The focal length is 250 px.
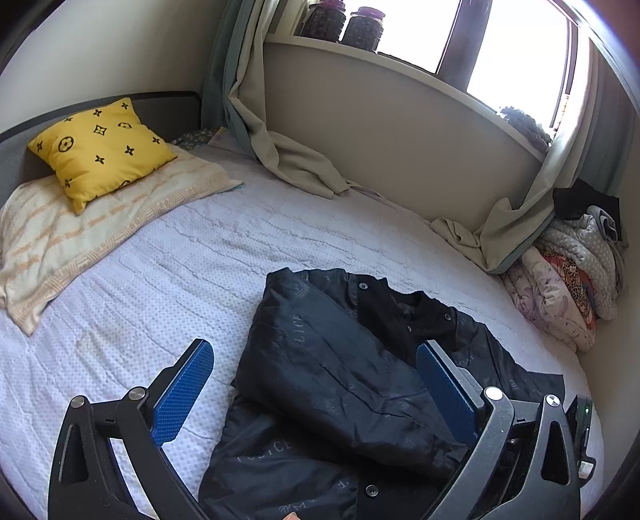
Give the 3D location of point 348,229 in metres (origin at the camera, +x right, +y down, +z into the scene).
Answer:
(0.092, -0.108, 0.620)

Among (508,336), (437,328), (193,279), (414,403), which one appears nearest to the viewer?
(414,403)

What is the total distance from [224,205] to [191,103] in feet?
2.14

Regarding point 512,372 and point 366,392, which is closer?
point 366,392

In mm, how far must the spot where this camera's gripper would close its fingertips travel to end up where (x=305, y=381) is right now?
136

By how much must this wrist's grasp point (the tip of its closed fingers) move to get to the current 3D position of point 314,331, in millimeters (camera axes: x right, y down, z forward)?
(3, 35, 155)

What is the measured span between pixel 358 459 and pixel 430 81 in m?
1.03

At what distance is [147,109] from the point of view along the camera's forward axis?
563 millimetres

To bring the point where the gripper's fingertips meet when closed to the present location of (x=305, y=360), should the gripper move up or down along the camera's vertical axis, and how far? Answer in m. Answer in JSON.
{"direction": "down", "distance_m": 0.062}

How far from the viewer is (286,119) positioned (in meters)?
0.82

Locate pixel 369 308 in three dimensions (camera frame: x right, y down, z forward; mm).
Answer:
(92, 58, 388)

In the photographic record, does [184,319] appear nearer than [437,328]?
Yes

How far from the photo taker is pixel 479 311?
20.73 inches

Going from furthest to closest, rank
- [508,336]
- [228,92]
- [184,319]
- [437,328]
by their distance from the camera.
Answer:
[228,92] > [508,336] > [437,328] > [184,319]

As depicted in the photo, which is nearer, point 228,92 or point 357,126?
point 228,92

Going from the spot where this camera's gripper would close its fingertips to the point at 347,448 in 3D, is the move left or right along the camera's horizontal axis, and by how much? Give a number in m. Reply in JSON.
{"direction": "right", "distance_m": 0.035}

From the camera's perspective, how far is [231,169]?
2.307ft

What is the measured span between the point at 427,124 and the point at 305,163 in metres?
0.48

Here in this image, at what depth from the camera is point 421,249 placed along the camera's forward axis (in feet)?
2.27

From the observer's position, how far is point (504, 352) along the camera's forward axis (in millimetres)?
384

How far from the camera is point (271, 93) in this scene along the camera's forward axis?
2.511 ft

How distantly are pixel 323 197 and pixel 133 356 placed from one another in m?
0.65

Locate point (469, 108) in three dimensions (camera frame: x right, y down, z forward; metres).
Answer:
(0.572, -0.599, 0.614)

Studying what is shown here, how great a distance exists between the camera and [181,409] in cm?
7.5

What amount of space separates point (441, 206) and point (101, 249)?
3.515ft

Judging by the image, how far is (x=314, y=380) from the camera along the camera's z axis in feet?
0.81

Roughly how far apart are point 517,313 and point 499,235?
325 millimetres
